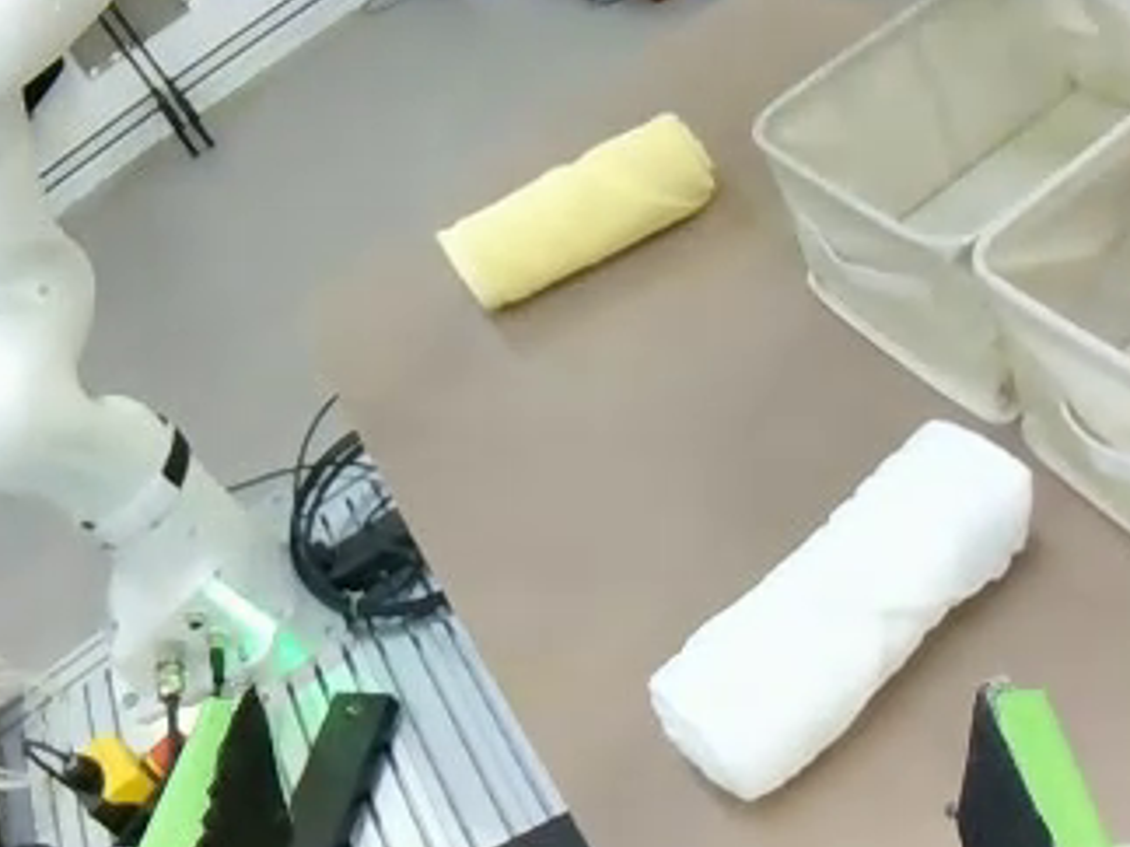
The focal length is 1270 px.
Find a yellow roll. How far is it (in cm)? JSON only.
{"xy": [645, 180], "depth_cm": 96.8}
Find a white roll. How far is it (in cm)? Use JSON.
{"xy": [778, 677], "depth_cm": 59.3}
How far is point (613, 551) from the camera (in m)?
0.791
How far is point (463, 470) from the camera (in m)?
0.909
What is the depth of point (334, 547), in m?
1.076
